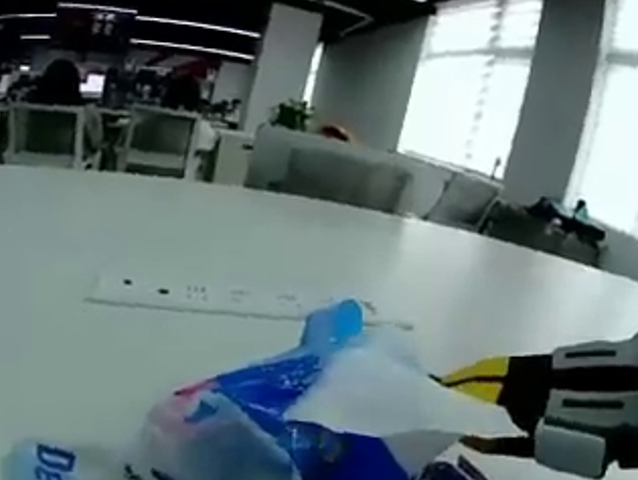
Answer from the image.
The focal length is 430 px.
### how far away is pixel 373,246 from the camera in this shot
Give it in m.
0.71

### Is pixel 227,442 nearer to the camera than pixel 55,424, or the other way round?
pixel 227,442

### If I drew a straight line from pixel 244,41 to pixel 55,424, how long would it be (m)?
5.65

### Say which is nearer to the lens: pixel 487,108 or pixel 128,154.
pixel 128,154

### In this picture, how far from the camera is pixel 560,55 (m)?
2.33

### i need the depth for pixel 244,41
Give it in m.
5.07

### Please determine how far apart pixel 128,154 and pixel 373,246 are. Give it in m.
2.00

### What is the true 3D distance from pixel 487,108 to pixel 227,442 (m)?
3.45

